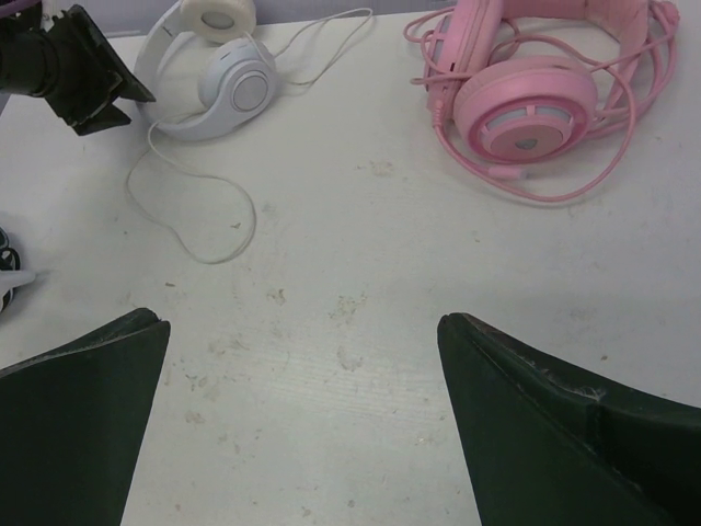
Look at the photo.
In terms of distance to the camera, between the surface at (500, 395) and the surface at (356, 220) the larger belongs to the surface at (356, 220).
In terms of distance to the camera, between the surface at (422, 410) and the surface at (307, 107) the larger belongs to the surface at (307, 107).
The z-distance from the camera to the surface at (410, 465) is 14.6 inches.
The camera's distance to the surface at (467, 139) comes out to 16.1 inches.
